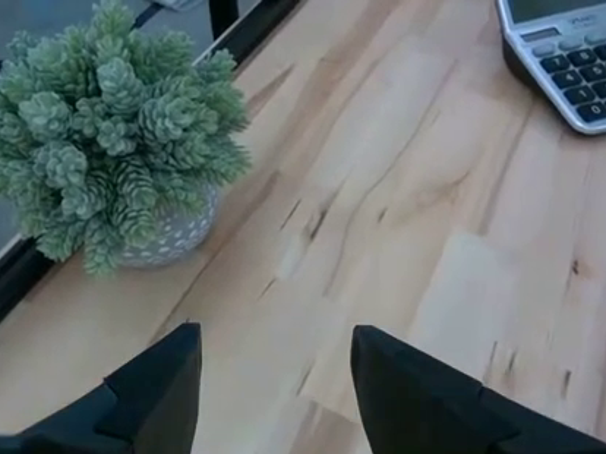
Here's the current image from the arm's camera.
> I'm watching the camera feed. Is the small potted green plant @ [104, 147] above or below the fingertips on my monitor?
In the frame, the small potted green plant @ [104, 147] is above the fingertips.
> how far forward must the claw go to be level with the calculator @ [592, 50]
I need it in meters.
About 0.309 m along the axis.
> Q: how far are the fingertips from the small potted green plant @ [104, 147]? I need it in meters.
The small potted green plant @ [104, 147] is 0.155 m away.
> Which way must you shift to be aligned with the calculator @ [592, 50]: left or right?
Right!
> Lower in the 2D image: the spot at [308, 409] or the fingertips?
In the 2D image, the spot at [308, 409] appears lower than the fingertips.
